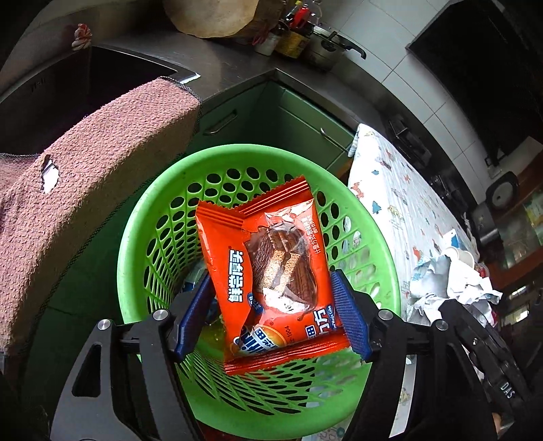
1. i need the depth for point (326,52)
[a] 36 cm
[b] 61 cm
[b] 61 cm
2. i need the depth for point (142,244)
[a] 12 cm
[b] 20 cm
[a] 12 cm
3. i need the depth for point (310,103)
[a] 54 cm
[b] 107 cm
[a] 54 cm
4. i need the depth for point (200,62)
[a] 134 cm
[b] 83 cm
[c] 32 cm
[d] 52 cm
[c] 32 cm
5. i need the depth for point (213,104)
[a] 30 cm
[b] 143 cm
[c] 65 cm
[a] 30 cm
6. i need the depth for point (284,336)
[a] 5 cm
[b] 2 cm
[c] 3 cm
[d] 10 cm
[d] 10 cm
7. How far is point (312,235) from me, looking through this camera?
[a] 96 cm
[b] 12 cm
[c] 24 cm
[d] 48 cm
[b] 12 cm
